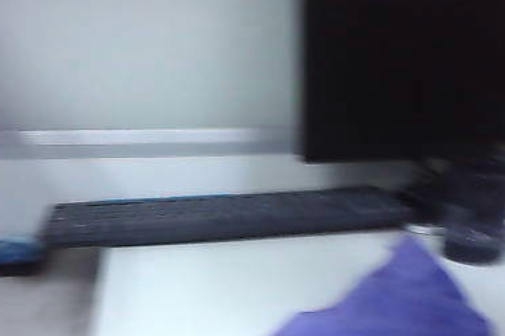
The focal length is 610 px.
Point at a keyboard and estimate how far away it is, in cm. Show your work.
Position in the image: (188, 218)
Endpoints: (45, 227), (406, 208)
Apparent span = √((406 − 45)² + (227 − 208)²) = 361 px
True span ≈ 43.3 cm
Depth = focal length × true span ÷ apparent span = 610 × 43.3 ÷ 361 = 73.2 cm
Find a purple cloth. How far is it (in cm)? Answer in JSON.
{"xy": [405, 315], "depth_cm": 46.3}
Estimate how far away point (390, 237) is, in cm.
72.9
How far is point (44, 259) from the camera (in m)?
0.763
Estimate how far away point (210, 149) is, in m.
0.815
